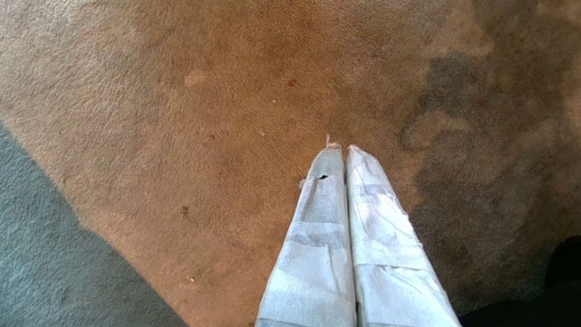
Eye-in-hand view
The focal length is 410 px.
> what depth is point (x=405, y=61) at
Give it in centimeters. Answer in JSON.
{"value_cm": 50.4}
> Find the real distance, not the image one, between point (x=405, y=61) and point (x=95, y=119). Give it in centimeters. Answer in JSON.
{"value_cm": 40.2}
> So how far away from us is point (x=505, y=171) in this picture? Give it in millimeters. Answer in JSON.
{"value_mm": 511}
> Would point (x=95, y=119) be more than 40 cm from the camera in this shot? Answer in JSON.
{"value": true}
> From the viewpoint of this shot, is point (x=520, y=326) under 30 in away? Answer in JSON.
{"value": true}
